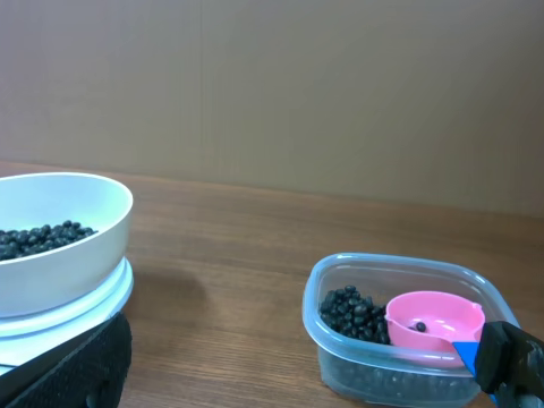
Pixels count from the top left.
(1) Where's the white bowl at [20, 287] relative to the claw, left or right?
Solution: Left
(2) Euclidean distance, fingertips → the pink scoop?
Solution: 25.8 centimetres
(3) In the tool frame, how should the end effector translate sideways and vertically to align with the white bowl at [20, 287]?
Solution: Left: 20.5 centimetres / down: 8.9 centimetres
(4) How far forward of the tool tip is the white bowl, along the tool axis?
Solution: 13.5 centimetres
